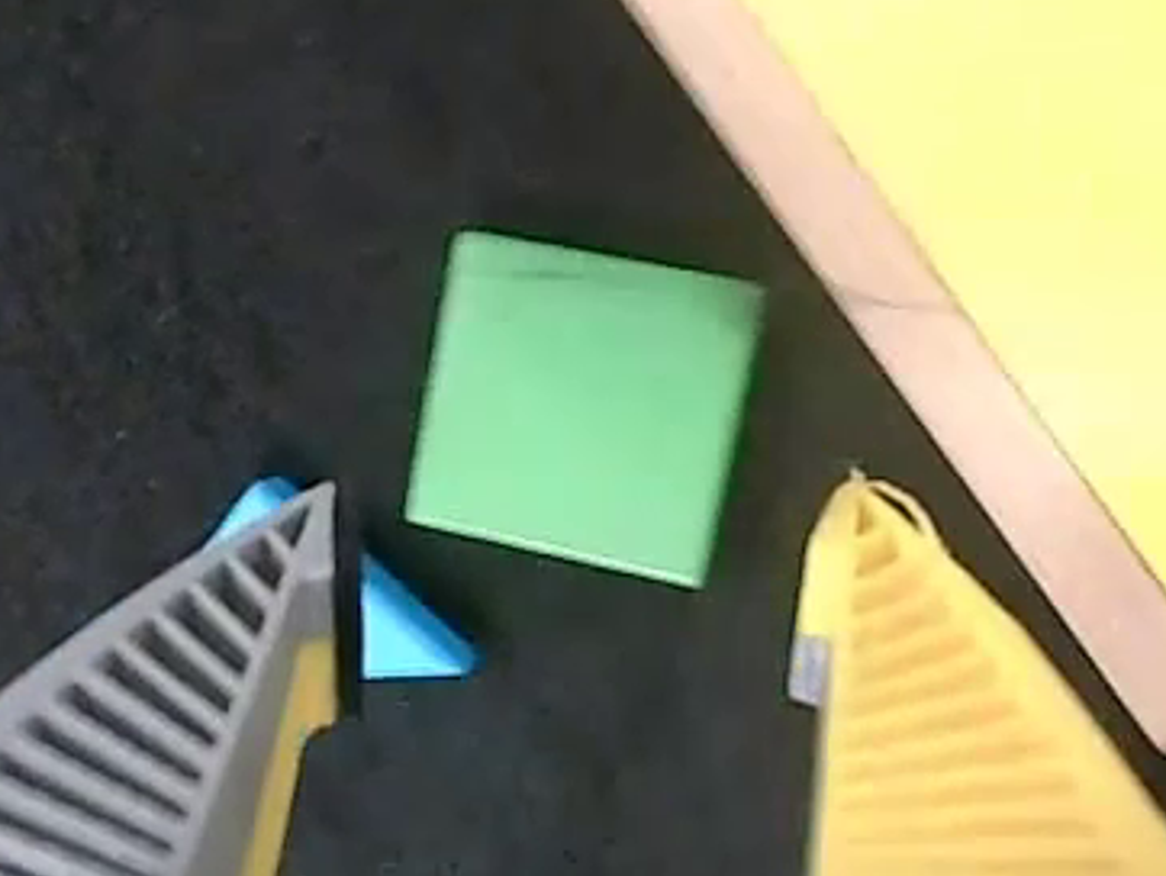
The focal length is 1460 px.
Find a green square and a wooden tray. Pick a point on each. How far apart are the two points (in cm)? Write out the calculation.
Green square: pixel (584, 400), depth ≈ 16.6 cm
Wooden tray: pixel (900, 285), depth ≈ 16.0 cm
Offset in the image plane ≈ 3.6 cm
Depth offset = 16.6 - 16.0 = 0.6 cm
Total distance = √(offset in the image plane² + depth offset²) = √(3.6² + 0.6²) = 3.6 cm
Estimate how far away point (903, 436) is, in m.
0.165
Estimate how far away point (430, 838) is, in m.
0.182
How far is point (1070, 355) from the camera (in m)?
0.158
